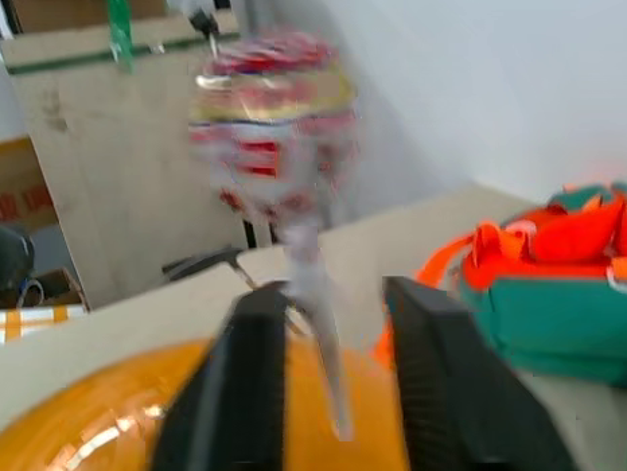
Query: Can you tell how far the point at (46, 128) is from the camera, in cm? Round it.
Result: 93 centimeters
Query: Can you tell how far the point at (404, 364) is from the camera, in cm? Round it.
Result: 9 centimeters
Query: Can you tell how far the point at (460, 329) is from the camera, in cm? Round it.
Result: 8 centimeters
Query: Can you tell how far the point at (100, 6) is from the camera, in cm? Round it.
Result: 92 centimeters
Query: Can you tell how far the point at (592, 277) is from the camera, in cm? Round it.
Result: 41 centimeters
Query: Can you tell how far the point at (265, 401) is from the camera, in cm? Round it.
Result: 7 centimeters
